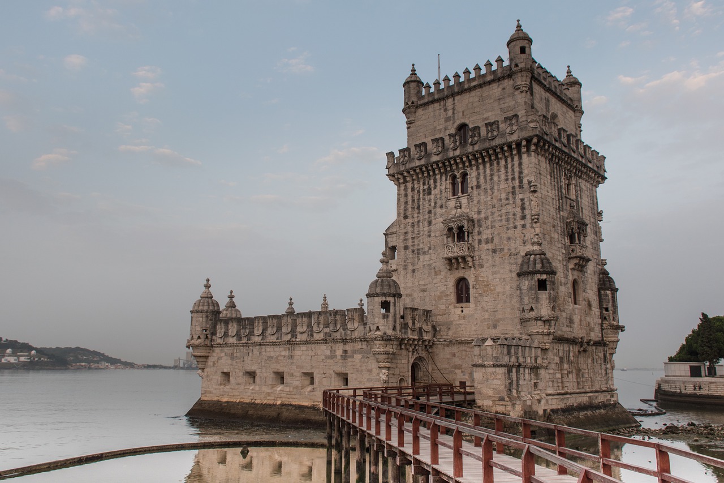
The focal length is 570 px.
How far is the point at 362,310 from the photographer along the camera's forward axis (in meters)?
29.8

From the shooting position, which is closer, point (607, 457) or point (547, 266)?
point (607, 457)

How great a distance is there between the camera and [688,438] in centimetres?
2795

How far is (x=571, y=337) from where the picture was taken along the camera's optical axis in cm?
2816

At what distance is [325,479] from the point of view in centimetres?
2028

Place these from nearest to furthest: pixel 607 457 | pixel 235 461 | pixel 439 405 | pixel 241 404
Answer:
pixel 607 457 < pixel 439 405 < pixel 235 461 < pixel 241 404

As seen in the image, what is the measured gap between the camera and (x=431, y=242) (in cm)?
3098

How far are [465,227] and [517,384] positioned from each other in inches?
339

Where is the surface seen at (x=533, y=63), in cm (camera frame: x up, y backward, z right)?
(943, -3027, 909)

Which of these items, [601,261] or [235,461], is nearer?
[235,461]

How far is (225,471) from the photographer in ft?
70.9

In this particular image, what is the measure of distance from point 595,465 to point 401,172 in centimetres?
1789

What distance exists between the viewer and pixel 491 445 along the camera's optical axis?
32.3 ft

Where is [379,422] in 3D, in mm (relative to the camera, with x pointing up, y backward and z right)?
(-5096, -16094, 487)

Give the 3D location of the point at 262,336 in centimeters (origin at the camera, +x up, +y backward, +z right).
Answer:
(-569, -3409, -594)

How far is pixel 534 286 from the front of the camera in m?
26.2

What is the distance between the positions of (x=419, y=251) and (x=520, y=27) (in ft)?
42.8

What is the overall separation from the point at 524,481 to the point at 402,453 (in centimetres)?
587

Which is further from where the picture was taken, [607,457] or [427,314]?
[427,314]

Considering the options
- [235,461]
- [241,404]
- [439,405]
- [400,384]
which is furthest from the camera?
[241,404]

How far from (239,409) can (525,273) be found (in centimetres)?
1859

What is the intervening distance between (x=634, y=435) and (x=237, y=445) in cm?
1914

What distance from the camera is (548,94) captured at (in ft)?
104
